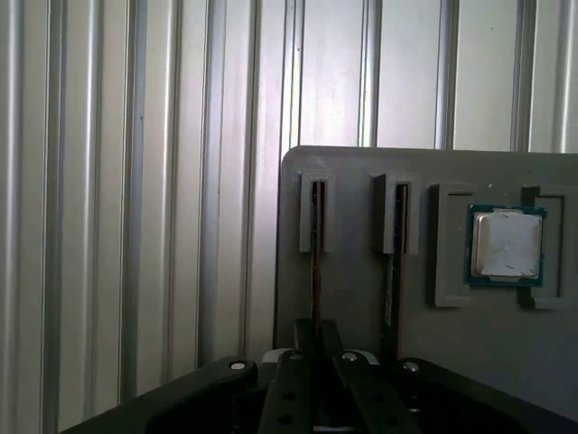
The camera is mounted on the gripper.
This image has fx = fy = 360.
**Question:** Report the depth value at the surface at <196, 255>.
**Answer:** 17.9 cm

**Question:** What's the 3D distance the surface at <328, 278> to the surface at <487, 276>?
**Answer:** 7.3 cm

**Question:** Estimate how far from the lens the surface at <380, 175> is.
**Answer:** 16.2 cm

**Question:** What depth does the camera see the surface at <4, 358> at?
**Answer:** 18.0 cm

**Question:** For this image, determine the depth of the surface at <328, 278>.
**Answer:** 17.1 cm

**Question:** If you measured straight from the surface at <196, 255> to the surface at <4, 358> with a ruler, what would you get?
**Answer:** 11.2 cm

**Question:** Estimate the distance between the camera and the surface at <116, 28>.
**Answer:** 17.7 cm

